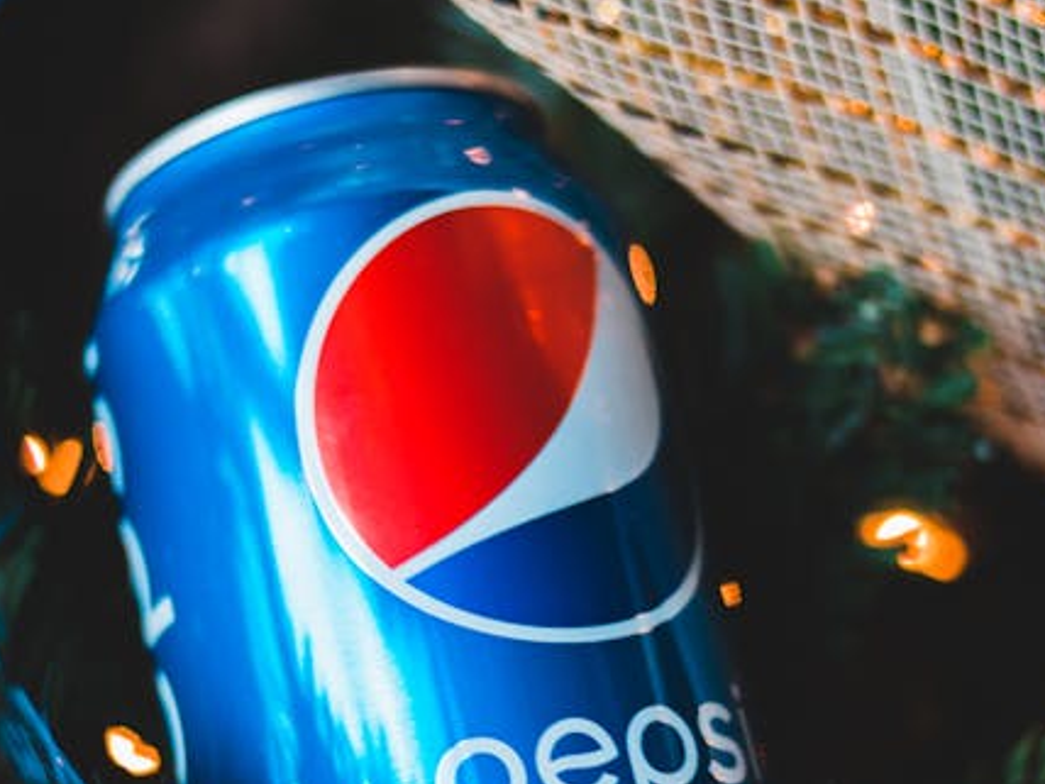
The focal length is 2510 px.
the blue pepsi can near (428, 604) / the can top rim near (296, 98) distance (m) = 0.074
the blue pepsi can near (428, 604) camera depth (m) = 0.298
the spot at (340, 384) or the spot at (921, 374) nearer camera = spot at (340, 384)
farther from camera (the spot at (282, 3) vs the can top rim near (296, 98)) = spot at (282, 3)
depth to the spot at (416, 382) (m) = 0.302
